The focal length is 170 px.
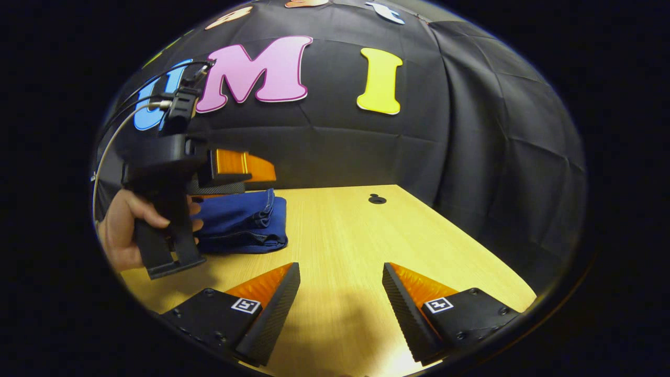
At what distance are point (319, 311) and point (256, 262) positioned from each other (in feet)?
0.469

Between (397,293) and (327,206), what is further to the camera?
(327,206)

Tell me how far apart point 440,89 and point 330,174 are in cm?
59.6

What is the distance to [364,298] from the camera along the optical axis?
17.5 cm

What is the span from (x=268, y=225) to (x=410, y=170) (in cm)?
53.0

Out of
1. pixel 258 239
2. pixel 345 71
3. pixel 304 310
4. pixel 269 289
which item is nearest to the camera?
pixel 269 289

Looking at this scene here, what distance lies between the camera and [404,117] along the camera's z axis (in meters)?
0.478

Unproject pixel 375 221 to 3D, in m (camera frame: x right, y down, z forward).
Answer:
(0.090, 0.075, 0.368)

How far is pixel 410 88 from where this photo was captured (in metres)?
0.426

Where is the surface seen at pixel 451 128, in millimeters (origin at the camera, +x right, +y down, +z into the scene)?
(494, -309, 538)

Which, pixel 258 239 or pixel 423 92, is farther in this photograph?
pixel 423 92

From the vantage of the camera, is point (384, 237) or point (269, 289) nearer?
point (269, 289)

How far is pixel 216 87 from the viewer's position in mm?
302

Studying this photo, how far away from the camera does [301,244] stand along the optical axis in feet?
0.962

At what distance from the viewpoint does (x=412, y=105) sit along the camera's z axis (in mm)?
460

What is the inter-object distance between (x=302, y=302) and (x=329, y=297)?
1.41 inches

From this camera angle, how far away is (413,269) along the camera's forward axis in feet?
0.716

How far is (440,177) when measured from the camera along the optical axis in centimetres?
63.4

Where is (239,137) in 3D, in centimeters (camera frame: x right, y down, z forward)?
(-29.1, -18.8, 41.8)

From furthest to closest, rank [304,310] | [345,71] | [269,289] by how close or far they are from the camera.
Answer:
[345,71] > [304,310] > [269,289]

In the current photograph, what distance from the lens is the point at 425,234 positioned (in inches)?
12.09

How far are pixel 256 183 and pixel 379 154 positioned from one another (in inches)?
16.95

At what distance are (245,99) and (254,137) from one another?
13.8 cm
